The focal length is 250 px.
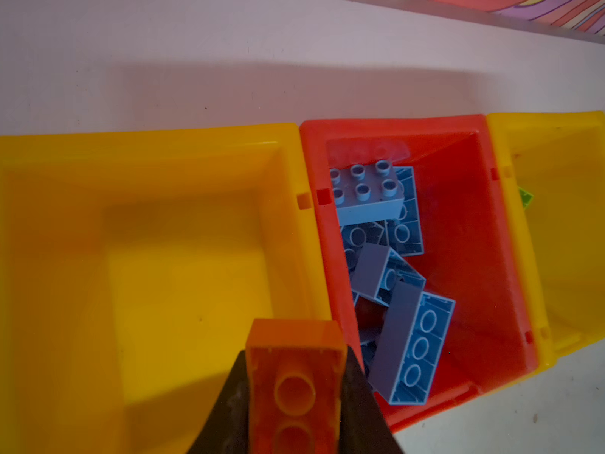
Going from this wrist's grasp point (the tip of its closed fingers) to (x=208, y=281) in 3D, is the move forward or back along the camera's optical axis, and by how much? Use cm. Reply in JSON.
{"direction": "forward", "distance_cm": 7.3}

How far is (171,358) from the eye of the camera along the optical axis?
0.515ft

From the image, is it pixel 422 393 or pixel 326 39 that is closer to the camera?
pixel 422 393

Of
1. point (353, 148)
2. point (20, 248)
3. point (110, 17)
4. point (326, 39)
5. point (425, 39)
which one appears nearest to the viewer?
point (20, 248)

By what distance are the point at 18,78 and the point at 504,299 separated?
319mm

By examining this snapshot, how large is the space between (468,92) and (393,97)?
96 millimetres

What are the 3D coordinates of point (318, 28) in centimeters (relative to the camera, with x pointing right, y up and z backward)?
(1.3, 16.0, -21.9)

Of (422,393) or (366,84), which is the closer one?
(422,393)

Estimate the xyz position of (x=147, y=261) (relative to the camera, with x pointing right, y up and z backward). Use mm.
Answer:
(-100, -21, -156)

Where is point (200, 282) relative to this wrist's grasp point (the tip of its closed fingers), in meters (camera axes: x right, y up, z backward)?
(-0.060, 0.015, -0.071)

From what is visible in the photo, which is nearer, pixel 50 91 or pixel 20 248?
pixel 20 248

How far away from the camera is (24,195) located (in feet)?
0.279

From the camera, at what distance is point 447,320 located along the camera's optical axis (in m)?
0.165

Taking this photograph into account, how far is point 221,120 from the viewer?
7.21 inches

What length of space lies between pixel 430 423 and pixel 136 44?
356 mm

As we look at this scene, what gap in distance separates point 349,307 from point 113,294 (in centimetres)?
14.1

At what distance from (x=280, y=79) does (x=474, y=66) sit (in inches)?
8.59

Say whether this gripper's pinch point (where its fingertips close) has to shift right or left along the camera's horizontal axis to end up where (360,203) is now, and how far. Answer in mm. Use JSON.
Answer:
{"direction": "right", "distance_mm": 43}

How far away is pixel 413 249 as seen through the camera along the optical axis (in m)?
0.201

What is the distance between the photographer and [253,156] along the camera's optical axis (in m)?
0.117

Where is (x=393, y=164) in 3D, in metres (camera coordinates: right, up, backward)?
(0.067, 0.043, -0.193)

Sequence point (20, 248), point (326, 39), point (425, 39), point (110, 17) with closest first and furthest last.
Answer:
point (20, 248) < point (110, 17) < point (326, 39) < point (425, 39)

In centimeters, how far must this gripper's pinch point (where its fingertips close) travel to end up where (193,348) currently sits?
9.5

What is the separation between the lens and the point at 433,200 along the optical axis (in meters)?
0.192

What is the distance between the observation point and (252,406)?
75 millimetres

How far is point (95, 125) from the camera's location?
155 mm

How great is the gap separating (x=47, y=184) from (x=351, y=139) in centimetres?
13.3
